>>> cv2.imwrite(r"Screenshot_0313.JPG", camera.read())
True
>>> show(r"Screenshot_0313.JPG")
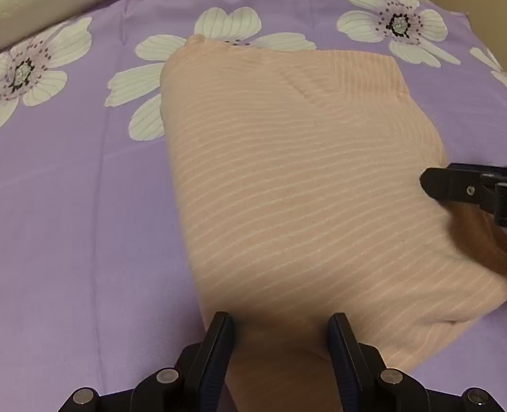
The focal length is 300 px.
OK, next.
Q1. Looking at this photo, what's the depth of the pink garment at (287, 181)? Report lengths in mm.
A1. 143 mm

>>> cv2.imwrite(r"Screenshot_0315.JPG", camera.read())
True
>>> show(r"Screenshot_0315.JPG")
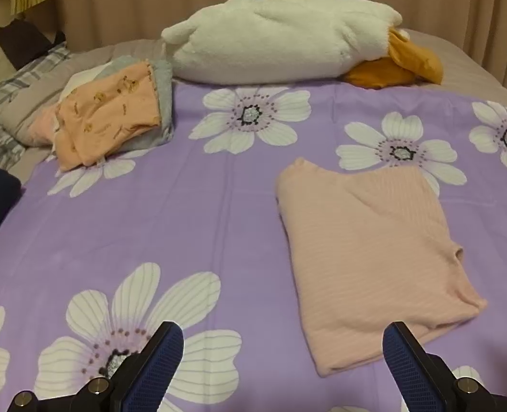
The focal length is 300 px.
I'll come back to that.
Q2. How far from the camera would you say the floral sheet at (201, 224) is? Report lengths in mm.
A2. 382 mm

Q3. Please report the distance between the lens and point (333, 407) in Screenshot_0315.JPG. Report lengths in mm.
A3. 194 mm

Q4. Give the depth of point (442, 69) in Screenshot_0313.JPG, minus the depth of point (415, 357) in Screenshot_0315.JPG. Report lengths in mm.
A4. 262 mm

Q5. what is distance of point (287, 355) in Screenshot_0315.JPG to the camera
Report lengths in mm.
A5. 236 mm

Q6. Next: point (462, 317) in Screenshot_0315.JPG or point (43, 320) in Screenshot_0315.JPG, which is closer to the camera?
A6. point (462, 317) in Screenshot_0315.JPG

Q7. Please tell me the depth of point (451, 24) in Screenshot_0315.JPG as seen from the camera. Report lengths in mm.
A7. 955 mm

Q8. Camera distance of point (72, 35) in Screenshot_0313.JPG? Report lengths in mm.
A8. 308 mm

